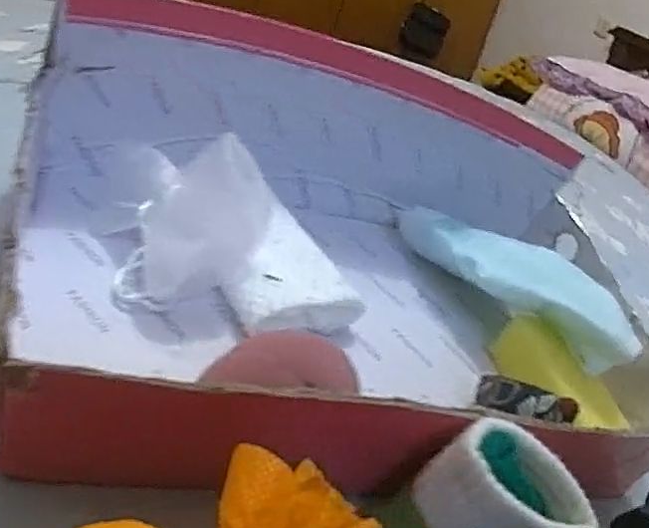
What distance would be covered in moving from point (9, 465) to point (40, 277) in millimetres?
85

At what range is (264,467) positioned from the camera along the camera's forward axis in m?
0.12

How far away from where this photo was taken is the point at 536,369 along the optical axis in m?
0.26

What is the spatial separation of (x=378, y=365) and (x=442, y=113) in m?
0.14

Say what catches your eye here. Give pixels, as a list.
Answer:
- red cardboard box [283,445]

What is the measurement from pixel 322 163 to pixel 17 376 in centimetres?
20.9

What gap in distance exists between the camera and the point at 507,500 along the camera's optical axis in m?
0.14

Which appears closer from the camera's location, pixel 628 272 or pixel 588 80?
pixel 628 272

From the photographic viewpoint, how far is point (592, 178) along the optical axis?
1015mm

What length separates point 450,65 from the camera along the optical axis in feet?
10.27

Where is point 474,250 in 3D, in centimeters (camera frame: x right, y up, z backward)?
(7.2, 0.9, -28.7)

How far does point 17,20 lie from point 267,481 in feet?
2.33

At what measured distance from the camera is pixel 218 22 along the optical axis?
0.790 feet

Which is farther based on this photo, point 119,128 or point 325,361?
point 119,128

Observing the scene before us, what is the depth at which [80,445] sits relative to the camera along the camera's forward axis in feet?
0.45

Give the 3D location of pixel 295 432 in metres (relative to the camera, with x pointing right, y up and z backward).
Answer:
(-0.007, -0.043, -0.151)

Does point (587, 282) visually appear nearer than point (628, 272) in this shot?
Yes

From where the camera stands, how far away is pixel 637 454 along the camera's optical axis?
0.22 metres
